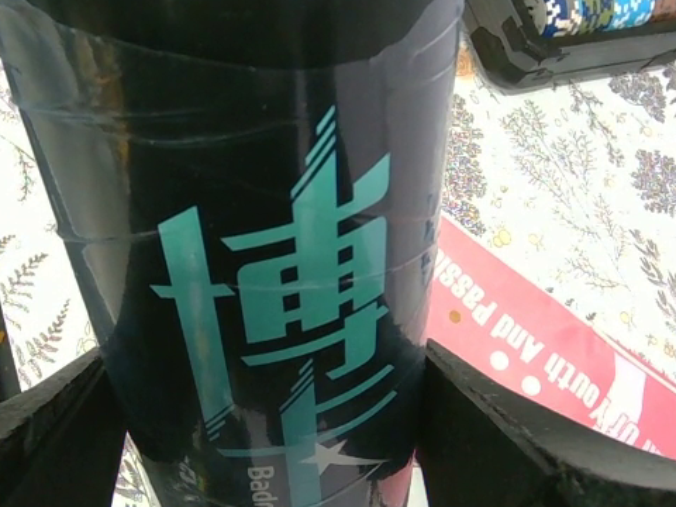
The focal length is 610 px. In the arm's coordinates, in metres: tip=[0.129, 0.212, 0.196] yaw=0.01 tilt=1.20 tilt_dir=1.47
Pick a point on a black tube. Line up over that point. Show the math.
Black tube: at (275, 144)
Spot straight below the gripper: (268, 350)
Gap right in the image: about -0.020 m
Gap up in the image: about 0.010 m
Image right, in the arm's axes = (cos(yaw), sin(yaw)) = (cos(0.01), sin(0.01)) = (1.000, 0.010)
Image up, in the arm's axes = (-sin(yaw), cos(yaw)) = (-0.010, 1.000)
Move = gap right * image right + gap up * image up = -0.020 * (1.000, 0.010) + 0.010 * (-0.010, 1.000) = (-0.020, 0.010) m
Goal = tip + move = (0.129, 0.212) + (-0.020, 0.010) = (0.109, 0.222) m
Distance to move = sqrt((-0.020)^2 + 0.010^2) = 0.022 m
Lined up before moving (within 0.02 m)? 0.022 >= 0.02, so no
